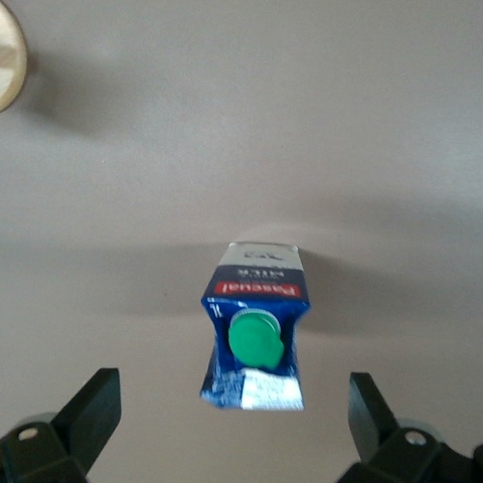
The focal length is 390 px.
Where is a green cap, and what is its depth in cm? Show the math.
Pixel: (255, 342)
Opposite edges: (256, 309), (256, 366)
Size in pixels = 366 - 309 = 57 px
True size ≈ 3.5 cm
Distance = focal length · true size / size in pixels = 390 · 3.5 / 57 = 23.9 cm
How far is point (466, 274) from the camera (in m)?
0.43
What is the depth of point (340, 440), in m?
0.47
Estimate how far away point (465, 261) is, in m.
0.43
